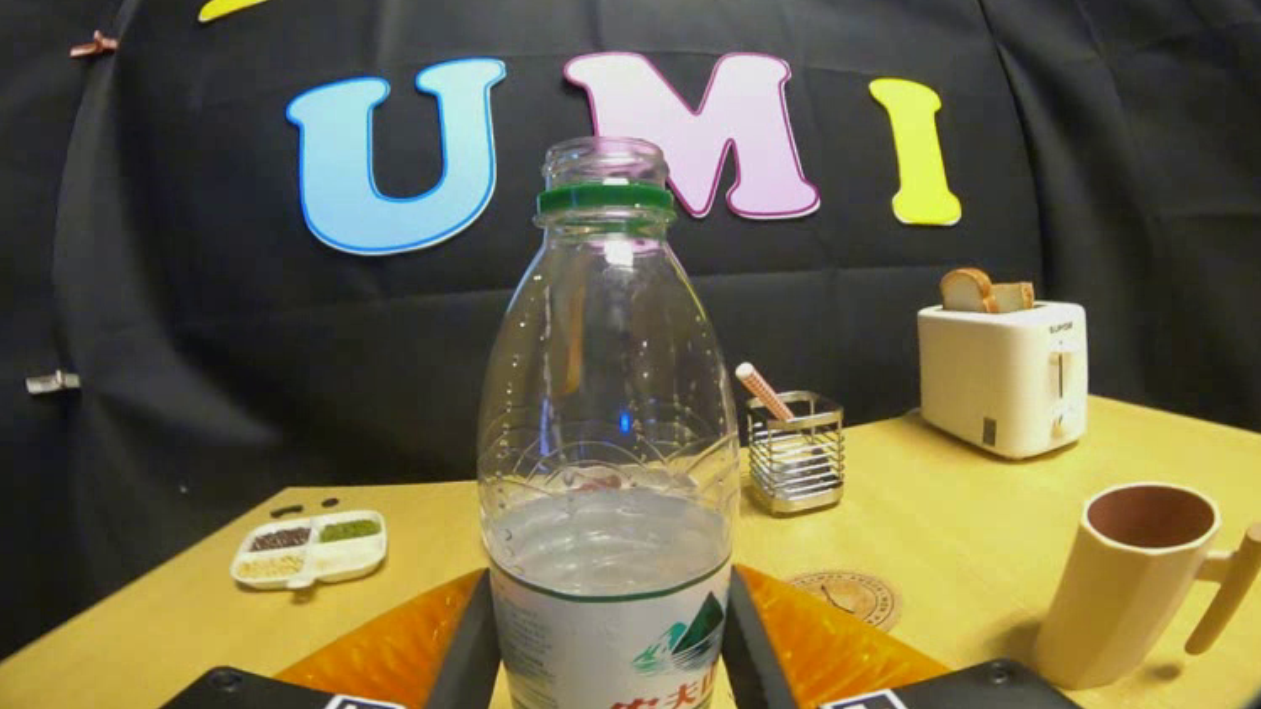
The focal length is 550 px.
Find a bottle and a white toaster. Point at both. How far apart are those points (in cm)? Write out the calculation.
Bottle: at (610, 448), depth: about 10.4 cm
White toaster: at (999, 356), depth: about 46.9 cm
Difference across the image: about 38.1 cm
Depth difference = 46.9 - 10.4 = 36.5 cm
Distance = sqrt(difference across the image^2 + depth difference^2) = sqrt(38.1^2 + 36.5^2) = 52.8 cm
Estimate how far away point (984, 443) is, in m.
0.504
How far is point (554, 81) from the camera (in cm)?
66.9
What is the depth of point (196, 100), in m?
0.584
